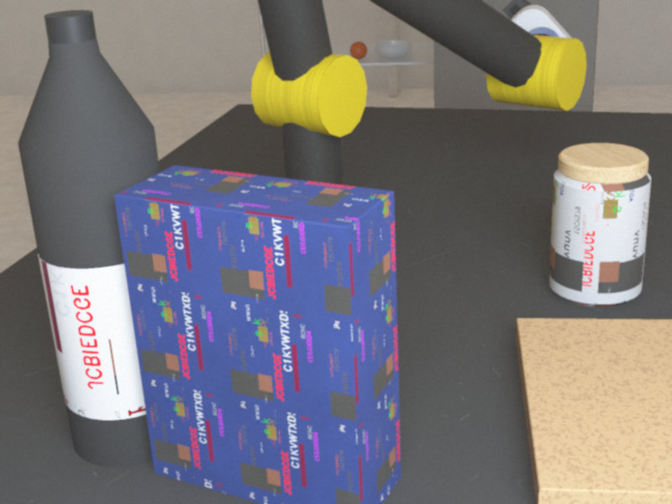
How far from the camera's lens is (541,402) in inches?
27.15

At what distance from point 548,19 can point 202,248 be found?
30.00 inches

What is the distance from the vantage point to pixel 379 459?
61.2 centimetres

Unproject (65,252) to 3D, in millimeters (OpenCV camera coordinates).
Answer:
(-175, 0, 618)

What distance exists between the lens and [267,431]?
606 mm

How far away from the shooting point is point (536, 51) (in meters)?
1.03

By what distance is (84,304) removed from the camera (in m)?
0.63

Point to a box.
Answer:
(266, 333)

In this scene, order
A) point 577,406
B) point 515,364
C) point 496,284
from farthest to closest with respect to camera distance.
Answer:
point 496,284
point 515,364
point 577,406

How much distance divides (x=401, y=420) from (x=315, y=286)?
0.21 meters

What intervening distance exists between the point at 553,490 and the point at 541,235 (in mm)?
480

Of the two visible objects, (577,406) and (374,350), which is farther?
(577,406)

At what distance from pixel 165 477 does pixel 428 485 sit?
0.600 feet

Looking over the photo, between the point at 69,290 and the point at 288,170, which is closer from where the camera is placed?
the point at 69,290

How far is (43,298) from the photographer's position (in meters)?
0.95

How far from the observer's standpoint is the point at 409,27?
167.14 inches

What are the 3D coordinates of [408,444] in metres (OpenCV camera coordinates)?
(0.052, 0.139, 0.689)

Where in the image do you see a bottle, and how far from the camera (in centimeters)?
(81, 235), 61.1 centimeters

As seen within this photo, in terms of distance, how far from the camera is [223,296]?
0.58m
